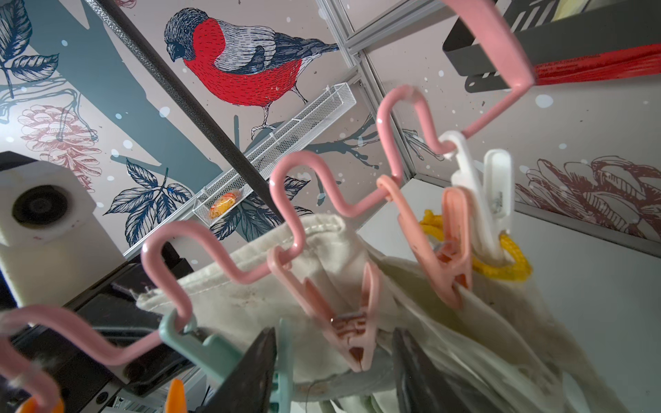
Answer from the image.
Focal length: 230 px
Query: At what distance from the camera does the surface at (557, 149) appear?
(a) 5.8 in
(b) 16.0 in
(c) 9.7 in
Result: (b)
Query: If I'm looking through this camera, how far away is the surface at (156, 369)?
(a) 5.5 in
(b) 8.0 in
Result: (a)
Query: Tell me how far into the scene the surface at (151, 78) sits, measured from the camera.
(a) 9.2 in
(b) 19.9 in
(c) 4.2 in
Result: (b)
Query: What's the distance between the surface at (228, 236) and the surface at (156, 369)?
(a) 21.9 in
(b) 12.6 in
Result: (a)
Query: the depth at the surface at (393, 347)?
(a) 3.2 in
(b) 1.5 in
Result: (a)
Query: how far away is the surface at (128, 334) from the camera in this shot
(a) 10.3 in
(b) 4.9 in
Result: (b)
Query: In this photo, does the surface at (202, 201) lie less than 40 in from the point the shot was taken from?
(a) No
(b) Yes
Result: (b)
